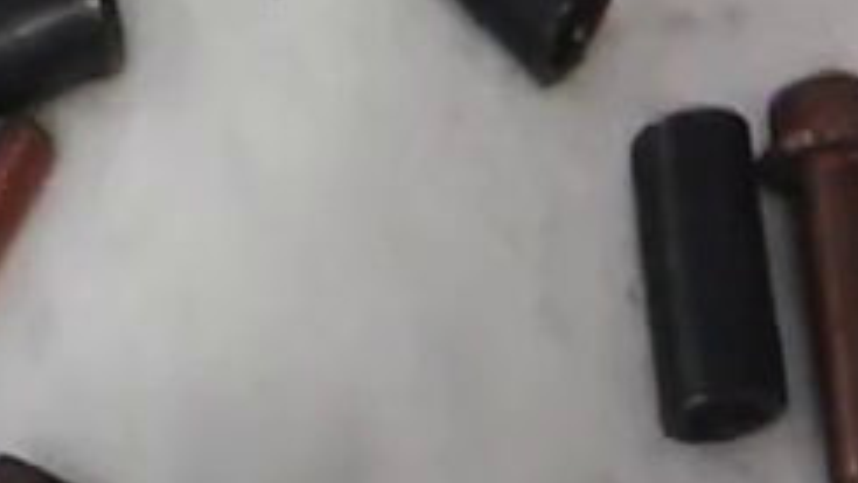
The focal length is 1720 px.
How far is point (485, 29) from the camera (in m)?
0.220
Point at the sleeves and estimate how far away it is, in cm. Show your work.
Pixel: (709, 274)
Endpoints: (687, 111), (726, 438)
Span in the image = sqrt((726 - 687)**2 + (438 - 111)**2) = 329 px
Actual span ~ 4.0 cm
Distance = focal length * actual span / span in the image = 1720 * 4.0 / 329 = 20.9 cm
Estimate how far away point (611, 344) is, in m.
0.212
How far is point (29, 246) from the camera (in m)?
0.225
